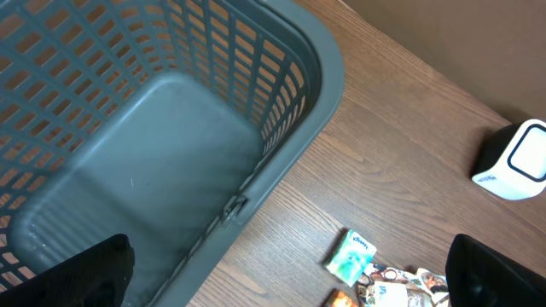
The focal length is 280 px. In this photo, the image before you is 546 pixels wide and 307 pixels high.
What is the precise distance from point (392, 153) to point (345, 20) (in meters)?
0.294

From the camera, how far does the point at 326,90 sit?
0.203 meters

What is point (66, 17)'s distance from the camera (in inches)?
11.27

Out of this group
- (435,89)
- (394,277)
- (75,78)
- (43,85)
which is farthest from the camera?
(435,89)

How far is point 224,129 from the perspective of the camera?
483mm

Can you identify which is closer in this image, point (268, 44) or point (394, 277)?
point (268, 44)

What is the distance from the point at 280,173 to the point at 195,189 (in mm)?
304

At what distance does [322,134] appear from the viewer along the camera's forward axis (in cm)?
51.4

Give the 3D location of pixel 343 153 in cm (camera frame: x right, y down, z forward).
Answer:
(12.6, -0.1, 50.9)

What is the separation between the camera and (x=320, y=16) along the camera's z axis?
0.573 meters

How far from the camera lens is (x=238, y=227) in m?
0.180

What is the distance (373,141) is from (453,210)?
19.3 centimetres

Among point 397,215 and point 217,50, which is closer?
point 217,50

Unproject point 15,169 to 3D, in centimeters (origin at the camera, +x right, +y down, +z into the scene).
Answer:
(-33.2, 1.9, 35.2)

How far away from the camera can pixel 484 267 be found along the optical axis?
0.074 meters

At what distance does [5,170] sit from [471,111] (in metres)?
0.777

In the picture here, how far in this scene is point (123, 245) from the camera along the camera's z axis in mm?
84

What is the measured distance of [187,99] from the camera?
1.602 feet

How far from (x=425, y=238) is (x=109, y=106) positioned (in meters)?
0.580

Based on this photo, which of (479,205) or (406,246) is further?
(479,205)

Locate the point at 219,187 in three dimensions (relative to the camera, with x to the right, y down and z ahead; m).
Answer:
(-0.091, 0.054, 0.461)

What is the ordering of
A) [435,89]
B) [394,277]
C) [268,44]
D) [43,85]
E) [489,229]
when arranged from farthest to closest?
1. [435,89]
2. [489,229]
3. [394,277]
4. [43,85]
5. [268,44]

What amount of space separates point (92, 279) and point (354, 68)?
1.848 ft
